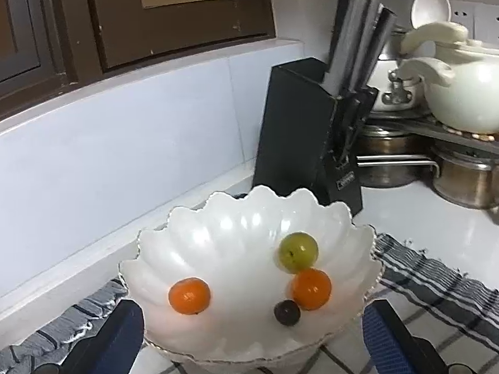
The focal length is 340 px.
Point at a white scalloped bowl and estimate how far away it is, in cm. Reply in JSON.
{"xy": [235, 219], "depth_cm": 47.5}
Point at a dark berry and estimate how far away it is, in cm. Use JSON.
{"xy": [286, 312], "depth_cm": 33.8}
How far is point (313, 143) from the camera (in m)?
0.42
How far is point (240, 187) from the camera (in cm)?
57.3
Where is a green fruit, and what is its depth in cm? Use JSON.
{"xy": [297, 251], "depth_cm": 39.1}
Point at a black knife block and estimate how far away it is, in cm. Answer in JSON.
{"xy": [313, 130], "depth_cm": 41.6}
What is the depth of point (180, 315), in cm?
36.7
